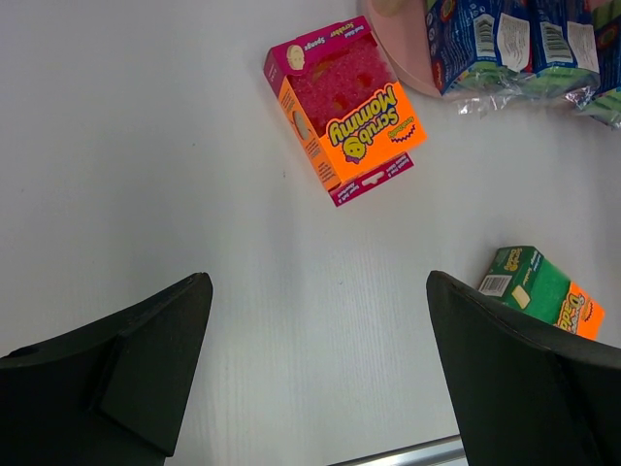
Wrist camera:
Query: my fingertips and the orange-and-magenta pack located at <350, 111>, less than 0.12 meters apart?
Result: no
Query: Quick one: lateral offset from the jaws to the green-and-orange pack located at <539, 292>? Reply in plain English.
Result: For the green-and-orange pack located at <539, 292>: 0.222 meters to the right.
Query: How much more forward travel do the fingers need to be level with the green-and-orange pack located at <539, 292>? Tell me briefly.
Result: 0.117 meters along the approach axis.
